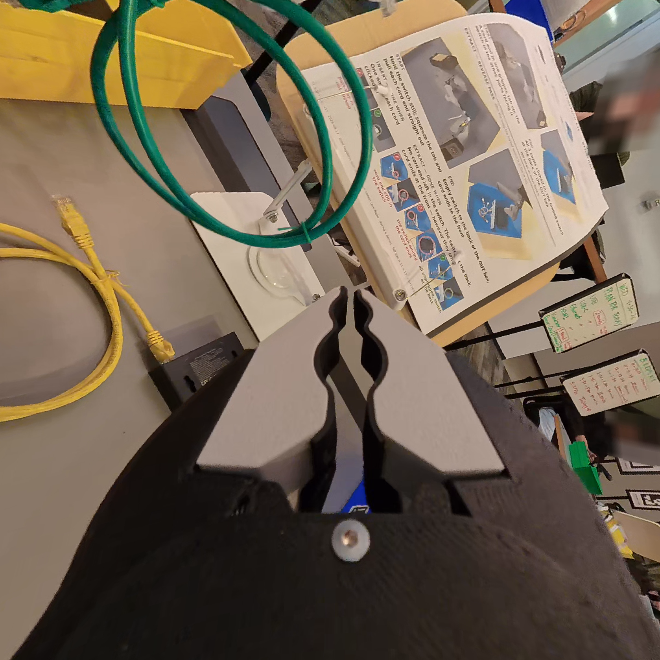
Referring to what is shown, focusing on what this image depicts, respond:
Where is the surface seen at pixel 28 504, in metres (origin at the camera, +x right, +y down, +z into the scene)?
(-0.188, 0.109, 0.214)

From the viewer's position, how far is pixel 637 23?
238.5cm

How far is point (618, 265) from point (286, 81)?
185.06 inches

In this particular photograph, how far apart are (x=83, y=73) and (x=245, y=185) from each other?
20.0 centimetres

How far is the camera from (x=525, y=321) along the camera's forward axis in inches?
160.05

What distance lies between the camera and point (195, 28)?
38.1 cm

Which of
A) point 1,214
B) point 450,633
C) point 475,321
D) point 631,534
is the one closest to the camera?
point 450,633

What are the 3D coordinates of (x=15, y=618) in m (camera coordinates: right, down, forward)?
(-0.178, 0.164, 0.197)

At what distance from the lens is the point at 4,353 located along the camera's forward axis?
0.745ft

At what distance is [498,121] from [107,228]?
0.419 m

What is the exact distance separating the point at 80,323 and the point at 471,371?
11.61 inches

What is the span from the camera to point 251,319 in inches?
15.23

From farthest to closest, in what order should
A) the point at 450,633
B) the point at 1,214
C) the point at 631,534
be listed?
1. the point at 631,534
2. the point at 1,214
3. the point at 450,633

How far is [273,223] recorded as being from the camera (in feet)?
1.542

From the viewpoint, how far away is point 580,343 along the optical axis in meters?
1.271

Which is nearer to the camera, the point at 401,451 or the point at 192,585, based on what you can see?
the point at 192,585

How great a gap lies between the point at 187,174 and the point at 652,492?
3982 mm

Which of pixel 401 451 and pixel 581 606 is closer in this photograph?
pixel 581 606

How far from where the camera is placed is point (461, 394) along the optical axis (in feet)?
0.261

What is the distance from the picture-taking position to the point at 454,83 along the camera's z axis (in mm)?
326

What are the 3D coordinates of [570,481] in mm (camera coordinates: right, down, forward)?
(48, 30, 60)

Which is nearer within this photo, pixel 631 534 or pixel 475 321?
pixel 475 321

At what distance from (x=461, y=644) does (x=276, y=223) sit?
489 mm
